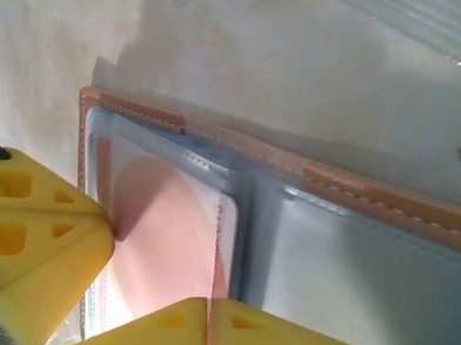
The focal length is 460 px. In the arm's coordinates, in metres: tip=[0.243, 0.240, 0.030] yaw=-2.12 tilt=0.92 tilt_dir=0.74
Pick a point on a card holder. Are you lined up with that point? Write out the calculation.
Card holder: at (453, 294)
Spot straight below the gripper: (265, 295)
Offset right in the image ≈ 0.038 m
Offset up in the image ≈ 0.017 m
Image right, in the arm's axes = (cos(yaw), sin(yaw)) = (cos(-2.12), sin(-2.12)) = (-0.522, -0.853)
Image up, in the arm's axes = (-sin(yaw), cos(yaw)) = (0.853, -0.522)
Move = offset right × image right + offset up × image up = 0.038 × (-0.522, -0.853) + 0.017 × (0.853, -0.522) = (-0.005, -0.041) m
New position = tip + move = (0.243, 0.240) + (-0.005, -0.041) = (0.238, 0.199) m
Length of the move = √((-0.005)² + (-0.041)²) = 0.041 m
Lined up (within 0.02 m)? 0.041 ≥ 0.02, so no
